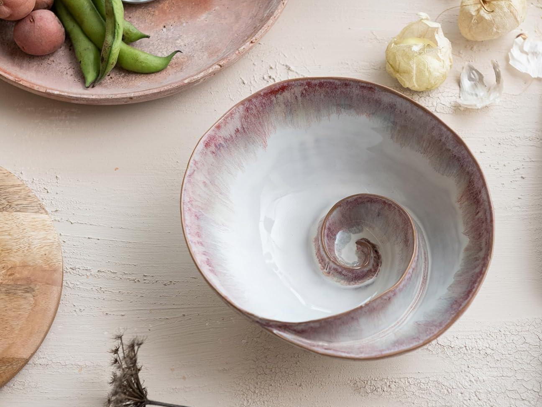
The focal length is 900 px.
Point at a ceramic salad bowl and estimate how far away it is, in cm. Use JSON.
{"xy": [338, 216], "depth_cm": 63.1}
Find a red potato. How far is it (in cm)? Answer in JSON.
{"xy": [39, 33], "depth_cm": 65.2}
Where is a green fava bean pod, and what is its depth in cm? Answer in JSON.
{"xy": [91, 14], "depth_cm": 67.2}
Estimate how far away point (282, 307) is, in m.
0.60
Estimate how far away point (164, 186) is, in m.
0.66
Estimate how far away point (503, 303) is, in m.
0.63
